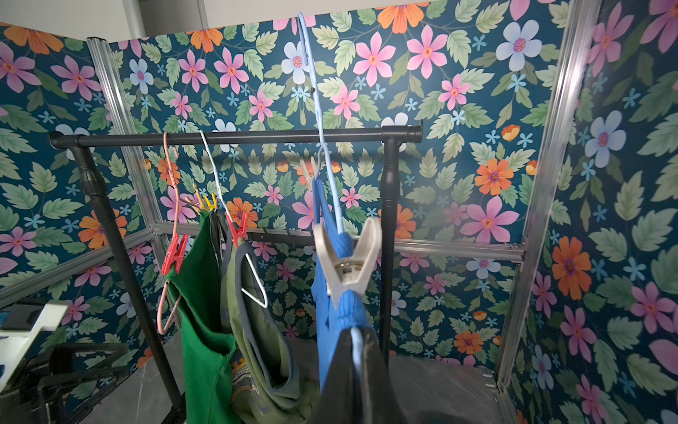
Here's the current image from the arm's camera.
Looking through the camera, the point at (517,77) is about 49.4 cm away.
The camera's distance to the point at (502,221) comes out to 60.0 cm.
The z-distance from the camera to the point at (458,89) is 52.6 cm.
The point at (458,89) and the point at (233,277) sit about 56.2 cm from each other.
